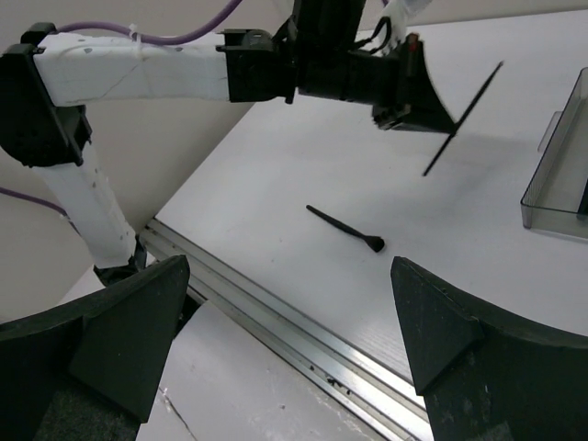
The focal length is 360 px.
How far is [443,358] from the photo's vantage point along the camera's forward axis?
0.312 feet

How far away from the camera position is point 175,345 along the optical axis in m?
0.585

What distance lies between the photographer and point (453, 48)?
71.7cm

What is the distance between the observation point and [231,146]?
89.7 cm

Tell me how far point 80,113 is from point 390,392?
475 millimetres

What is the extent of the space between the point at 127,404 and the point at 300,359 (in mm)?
408

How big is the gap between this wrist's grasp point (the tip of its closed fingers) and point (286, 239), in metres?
0.473

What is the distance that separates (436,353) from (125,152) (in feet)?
2.884

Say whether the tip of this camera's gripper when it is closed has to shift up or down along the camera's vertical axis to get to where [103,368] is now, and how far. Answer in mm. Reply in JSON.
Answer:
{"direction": "down", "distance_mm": 18}

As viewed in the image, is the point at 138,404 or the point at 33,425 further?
the point at 138,404

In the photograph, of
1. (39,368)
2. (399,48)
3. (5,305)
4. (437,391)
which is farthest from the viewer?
(5,305)

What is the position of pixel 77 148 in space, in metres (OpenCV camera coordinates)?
(-0.251, -0.078, 0.399)

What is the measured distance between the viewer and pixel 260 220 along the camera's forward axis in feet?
2.242

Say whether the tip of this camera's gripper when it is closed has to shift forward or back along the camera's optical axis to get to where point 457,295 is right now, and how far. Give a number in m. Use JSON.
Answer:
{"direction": "back", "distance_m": 0.050}

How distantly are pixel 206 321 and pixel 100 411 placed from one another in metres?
0.527

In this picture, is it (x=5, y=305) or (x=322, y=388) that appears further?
(x=5, y=305)

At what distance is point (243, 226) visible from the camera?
27.34 inches

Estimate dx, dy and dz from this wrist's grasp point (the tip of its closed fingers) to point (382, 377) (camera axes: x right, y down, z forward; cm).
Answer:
(10.0, 16.7, 27.0)

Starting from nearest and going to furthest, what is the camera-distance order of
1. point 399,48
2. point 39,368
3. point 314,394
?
point 39,368, point 399,48, point 314,394

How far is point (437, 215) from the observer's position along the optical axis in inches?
20.16

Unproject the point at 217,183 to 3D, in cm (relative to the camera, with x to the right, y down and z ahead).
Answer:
(-19.4, -7.9, 82.5)

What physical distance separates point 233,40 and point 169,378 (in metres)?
0.488

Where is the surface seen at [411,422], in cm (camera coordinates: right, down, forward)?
(11.6, 21.7, 38.0)

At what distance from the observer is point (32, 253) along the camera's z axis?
0.756 metres

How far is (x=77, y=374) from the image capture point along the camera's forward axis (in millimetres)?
78

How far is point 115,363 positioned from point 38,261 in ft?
2.807

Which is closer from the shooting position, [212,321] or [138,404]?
[138,404]
